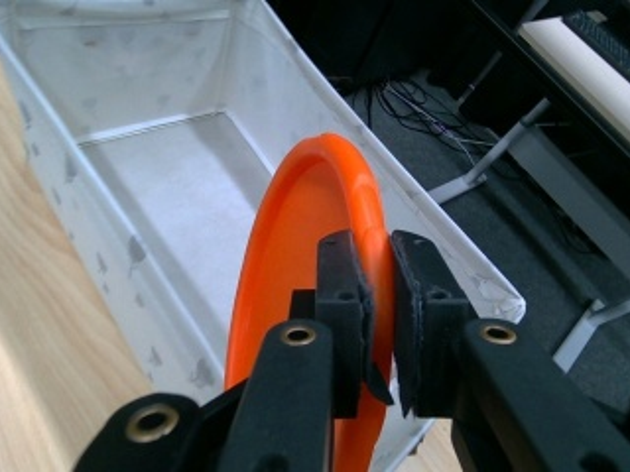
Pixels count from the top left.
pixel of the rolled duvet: can't see any rolled duvet
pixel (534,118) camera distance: 63.2in
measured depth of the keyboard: 48.7in
